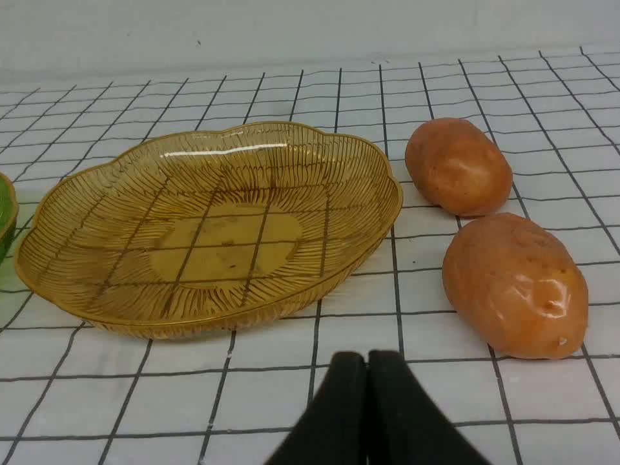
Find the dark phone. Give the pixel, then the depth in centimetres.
I don't see any dark phone in this image.
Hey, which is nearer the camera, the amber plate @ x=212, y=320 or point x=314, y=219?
Pretty sure it's the amber plate @ x=212, y=320.
